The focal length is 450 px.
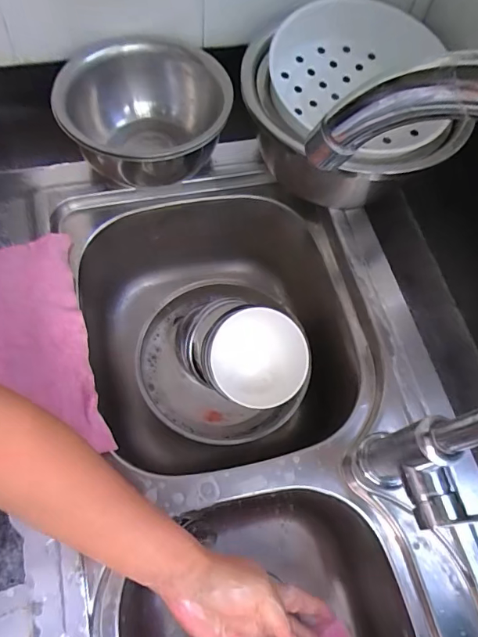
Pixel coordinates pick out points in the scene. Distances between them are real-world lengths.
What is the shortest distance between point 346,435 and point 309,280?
31.9cm

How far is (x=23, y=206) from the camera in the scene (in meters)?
0.551

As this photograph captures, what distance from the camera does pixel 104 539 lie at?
0.349 meters

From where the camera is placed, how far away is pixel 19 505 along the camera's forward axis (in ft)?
1.110

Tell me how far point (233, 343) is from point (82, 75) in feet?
1.250

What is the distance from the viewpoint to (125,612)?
51.7cm

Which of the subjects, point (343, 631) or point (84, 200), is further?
point (84, 200)

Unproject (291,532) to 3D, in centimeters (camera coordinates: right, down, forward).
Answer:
(6.8, 27.8, 58.0)

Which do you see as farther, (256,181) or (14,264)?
(256,181)

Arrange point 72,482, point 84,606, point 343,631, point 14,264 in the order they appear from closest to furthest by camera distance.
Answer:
point 72,482, point 84,606, point 343,631, point 14,264

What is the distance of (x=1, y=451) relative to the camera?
1.062ft

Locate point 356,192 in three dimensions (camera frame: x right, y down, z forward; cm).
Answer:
(14.3, -15.4, 55.4)

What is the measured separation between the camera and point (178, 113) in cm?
59.7

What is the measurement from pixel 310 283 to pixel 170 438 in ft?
1.108

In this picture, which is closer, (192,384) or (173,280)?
(192,384)

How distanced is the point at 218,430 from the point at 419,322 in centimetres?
29.3

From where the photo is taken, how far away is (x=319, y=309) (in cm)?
77.4

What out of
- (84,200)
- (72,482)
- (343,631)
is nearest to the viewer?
(72,482)

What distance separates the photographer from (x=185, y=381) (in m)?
0.626

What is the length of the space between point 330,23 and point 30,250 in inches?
17.78

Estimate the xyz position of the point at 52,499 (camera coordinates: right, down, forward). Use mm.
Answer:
(-145, 140, 340)

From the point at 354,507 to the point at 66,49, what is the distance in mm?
714

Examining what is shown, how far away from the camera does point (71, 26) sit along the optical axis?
597 millimetres
